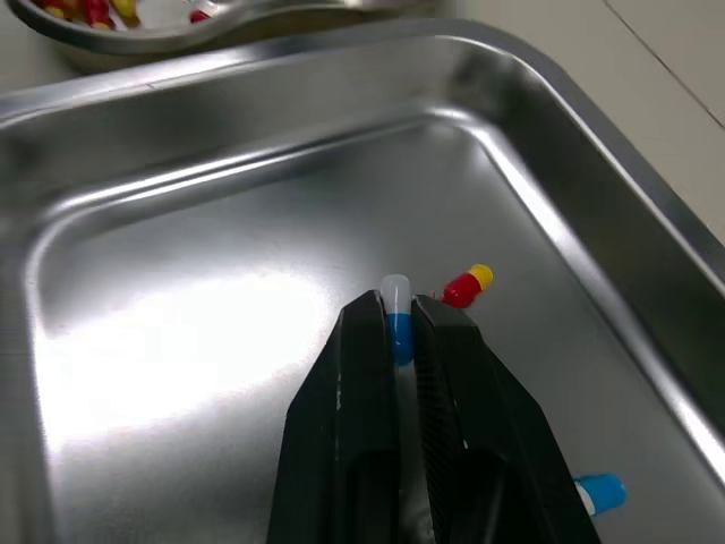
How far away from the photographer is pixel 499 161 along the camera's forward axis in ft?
0.559

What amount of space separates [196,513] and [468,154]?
0.147 meters

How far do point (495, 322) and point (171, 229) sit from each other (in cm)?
10.6

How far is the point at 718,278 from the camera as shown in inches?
4.81

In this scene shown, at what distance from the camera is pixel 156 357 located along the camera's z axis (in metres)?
0.119

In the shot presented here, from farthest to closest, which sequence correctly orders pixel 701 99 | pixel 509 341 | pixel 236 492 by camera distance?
pixel 701 99, pixel 509 341, pixel 236 492

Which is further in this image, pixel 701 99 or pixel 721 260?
pixel 701 99

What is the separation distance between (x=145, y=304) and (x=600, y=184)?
14.7 centimetres

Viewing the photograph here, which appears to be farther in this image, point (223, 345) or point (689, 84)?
point (689, 84)

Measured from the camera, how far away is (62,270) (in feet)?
0.420

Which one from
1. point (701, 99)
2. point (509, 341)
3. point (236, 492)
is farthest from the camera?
point (701, 99)

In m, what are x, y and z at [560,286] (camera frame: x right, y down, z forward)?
(0.066, 0.004, 0.147)

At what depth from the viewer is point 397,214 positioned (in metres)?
0.154

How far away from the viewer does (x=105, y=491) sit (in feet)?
0.335

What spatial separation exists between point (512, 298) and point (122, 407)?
116 mm

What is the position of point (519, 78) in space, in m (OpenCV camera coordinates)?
(0.058, -0.072, 0.161)

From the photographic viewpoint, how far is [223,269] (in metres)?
0.134

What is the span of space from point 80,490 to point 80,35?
13.9 centimetres

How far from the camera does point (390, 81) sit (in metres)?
0.161

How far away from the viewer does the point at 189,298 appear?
0.421 feet

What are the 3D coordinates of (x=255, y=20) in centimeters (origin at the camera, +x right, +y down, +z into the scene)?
(-3.8, -8.9, 15.3)

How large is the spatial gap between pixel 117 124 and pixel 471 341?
122 millimetres
